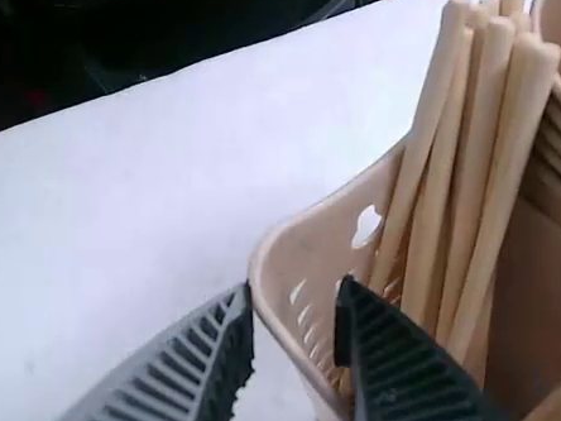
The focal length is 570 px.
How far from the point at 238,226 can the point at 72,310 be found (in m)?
0.093

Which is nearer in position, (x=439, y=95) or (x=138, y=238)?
(x=439, y=95)

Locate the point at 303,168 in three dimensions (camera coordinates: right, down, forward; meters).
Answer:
(0.013, -0.023, 0.312)

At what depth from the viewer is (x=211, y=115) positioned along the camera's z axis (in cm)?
33.4

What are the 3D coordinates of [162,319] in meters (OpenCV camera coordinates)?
(-0.058, 0.053, 0.284)

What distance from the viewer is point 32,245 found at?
0.309 m

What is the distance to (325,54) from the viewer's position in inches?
13.59

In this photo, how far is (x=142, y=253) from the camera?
0.991 feet

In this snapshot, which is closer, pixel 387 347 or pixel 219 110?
pixel 387 347

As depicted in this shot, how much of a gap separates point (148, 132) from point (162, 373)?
25.0 centimetres

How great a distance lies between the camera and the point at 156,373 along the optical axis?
103 millimetres

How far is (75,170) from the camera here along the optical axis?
327mm

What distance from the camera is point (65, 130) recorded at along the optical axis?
1.119 feet

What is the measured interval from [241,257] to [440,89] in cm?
18.5

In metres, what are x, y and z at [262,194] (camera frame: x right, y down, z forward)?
(-0.010, -0.009, 0.309)

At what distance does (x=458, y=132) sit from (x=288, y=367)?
16.0 cm

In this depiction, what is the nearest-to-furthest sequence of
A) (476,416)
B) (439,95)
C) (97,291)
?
(476,416) < (439,95) < (97,291)

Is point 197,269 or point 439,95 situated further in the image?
point 197,269

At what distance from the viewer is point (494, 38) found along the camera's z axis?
4.64 inches

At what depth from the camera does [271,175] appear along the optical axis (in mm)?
313

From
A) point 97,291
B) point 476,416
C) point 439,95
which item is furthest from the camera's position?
point 97,291

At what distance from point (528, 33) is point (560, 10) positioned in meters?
0.030
